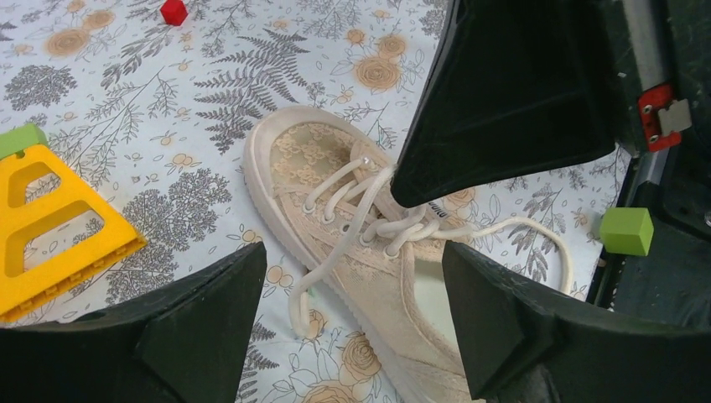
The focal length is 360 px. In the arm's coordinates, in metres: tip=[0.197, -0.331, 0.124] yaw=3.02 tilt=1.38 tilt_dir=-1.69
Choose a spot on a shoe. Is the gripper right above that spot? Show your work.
Shoe: at (366, 243)
Spot straight below the gripper: (350, 288)
Error right in the picture ≈ 0.008 m
Error up in the picture ≈ 0.021 m
Picture right, in the arm's axes = (cos(yaw), sin(yaw)) = (cos(3.02), sin(3.02)) = (-0.993, 0.121)
Picture up, in the arm's axes = (-sin(yaw), cos(yaw)) = (-0.121, -0.993)
Move = error right × picture right + error up × picture up = 0.008 × (-0.993, 0.121) + 0.021 × (-0.121, -0.993) = (-0.010, -0.020) m
Target = tip + move = (0.197, -0.331) + (-0.010, -0.020) = (0.187, -0.351) m
Length of the move = √((-0.010)² + (-0.020)²) = 0.022 m
Lined up (within 0.02 m)? 0.022 ≥ 0.02, so no
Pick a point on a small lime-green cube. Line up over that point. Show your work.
Small lime-green cube: at (625, 227)
Spot straight below the gripper: (350, 288)
Error right in the picture ≈ 0.198 m
Error up in the picture ≈ 0.056 m
Picture right, in the arm's axes = (cos(yaw), sin(yaw)) = (cos(3.02), sin(3.02)) = (-0.993, 0.121)
Picture up, in the arm's axes = (-sin(yaw), cos(yaw)) = (-0.121, -0.993)
Move = error right × picture right + error up × picture up = 0.198 × (-0.993, 0.121) + 0.056 × (-0.121, -0.993) = (-0.203, -0.032) m
Target = tip + move = (0.197, -0.331) + (-0.203, -0.032) = (-0.006, -0.363) m
Length of the move = √((-0.203)² + (-0.032)²) = 0.206 m
Lined up before moving (within 0.02 m)? 0.206 ≥ 0.02, so no
